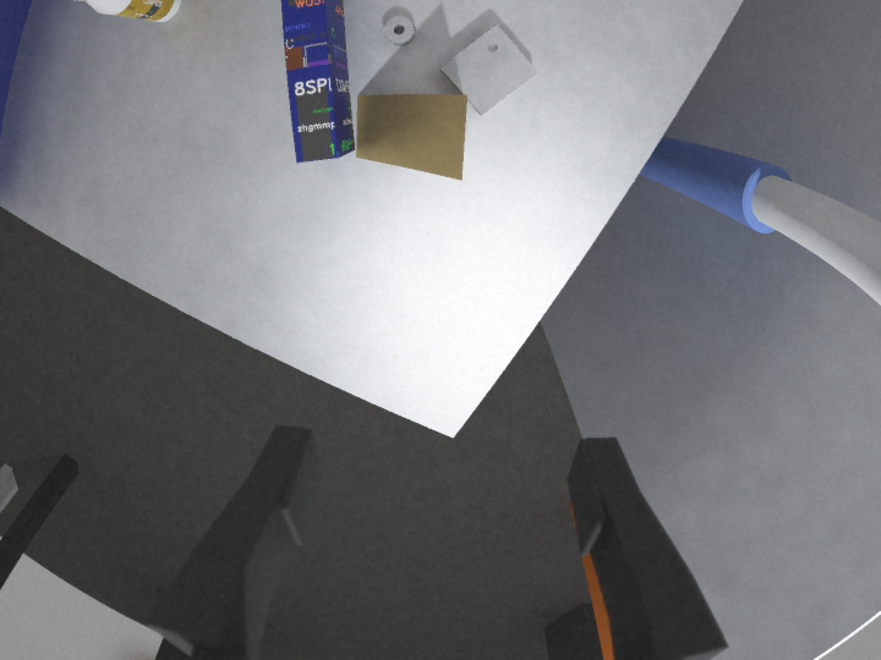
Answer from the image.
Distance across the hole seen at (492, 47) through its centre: 10 millimetres
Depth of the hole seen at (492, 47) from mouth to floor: 8 millimetres
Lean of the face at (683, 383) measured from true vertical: 0°
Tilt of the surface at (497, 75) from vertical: 90°
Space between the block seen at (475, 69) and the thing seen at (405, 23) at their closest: 44 millimetres
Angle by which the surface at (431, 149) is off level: 51°
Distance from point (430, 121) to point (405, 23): 133 millimetres
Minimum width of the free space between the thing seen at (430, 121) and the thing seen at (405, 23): 54 millimetres
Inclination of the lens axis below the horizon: 62°
